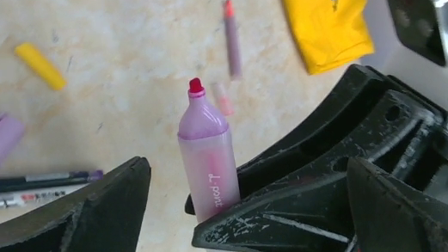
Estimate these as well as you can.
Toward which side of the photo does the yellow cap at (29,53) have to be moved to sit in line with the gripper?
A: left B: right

B

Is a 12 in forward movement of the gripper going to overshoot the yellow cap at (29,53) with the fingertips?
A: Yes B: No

A

